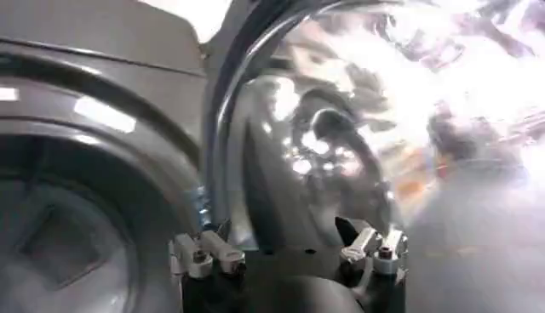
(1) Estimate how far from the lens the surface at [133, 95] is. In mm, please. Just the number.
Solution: 426
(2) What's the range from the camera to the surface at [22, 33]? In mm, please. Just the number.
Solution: 344
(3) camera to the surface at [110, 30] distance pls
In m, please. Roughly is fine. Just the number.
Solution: 0.43
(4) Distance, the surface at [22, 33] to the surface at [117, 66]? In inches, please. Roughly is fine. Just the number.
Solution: 4
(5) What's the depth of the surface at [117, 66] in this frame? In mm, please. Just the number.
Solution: 422
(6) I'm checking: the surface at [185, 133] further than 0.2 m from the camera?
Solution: Yes.
